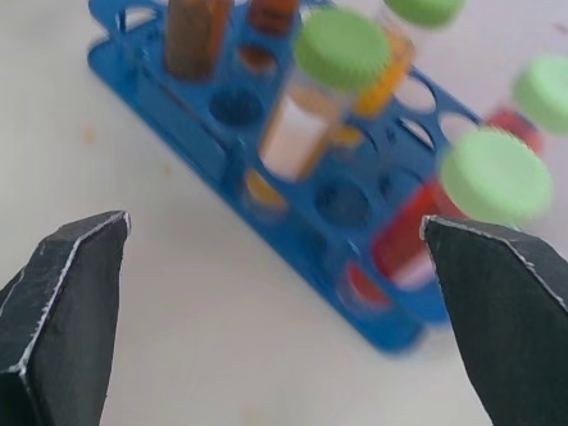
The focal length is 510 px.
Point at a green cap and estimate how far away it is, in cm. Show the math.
Pixel: (340, 48)
Edge pixels: (300, 28), (381, 68)
Apparent size = √((381 - 300)² + (68 - 28)²) = 90 px
Actual size ≈ 3.1 cm
Depth = focal length × actual size / apparent size = 510 × 3.1 / 90 = 17.6 cm
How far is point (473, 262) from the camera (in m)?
0.085
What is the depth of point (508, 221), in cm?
14.7
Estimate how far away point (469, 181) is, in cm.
15.0
